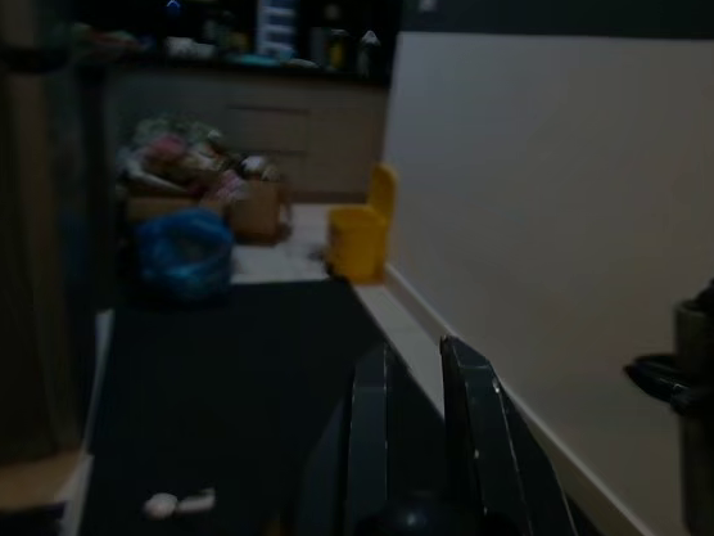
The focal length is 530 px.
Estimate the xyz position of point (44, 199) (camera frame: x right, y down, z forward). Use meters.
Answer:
(-0.560, -0.122, 0.930)

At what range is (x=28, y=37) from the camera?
0.844 meters

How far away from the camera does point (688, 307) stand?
26.6 cm

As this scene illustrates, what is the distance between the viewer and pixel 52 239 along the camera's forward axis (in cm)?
95.8

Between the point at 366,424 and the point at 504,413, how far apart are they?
2.3 centimetres

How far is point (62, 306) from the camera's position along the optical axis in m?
1.017

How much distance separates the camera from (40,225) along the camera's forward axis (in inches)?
36.98

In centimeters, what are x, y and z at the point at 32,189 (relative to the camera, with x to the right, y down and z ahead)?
(-57.3, -13.9, 91.6)

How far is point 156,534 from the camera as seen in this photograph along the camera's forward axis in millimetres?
1020

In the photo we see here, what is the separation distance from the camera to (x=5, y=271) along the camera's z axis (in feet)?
3.106

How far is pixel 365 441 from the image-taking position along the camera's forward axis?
0.081 metres

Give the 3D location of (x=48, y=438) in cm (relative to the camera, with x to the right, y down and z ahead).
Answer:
(-65.5, 36.2, 111.6)

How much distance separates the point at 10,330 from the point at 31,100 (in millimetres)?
432

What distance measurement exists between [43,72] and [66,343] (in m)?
0.517

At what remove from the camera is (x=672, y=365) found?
29.4 centimetres
